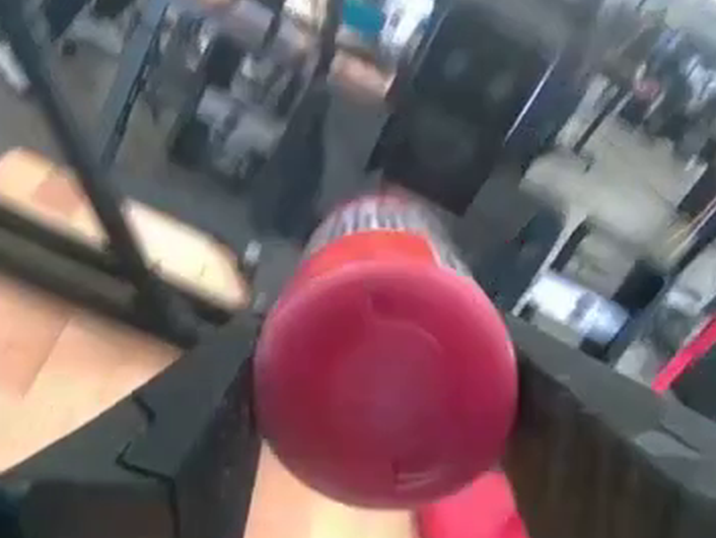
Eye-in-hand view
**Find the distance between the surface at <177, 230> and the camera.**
Roughly 71.5 cm

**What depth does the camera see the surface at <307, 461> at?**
Roughly 8.9 cm

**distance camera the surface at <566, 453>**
Roughly 8.2 cm

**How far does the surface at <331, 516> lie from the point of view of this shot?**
Roughly 52.9 cm

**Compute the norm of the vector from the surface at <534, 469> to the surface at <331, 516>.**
Roughly 47.2 cm

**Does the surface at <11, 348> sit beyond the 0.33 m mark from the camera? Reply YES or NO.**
YES

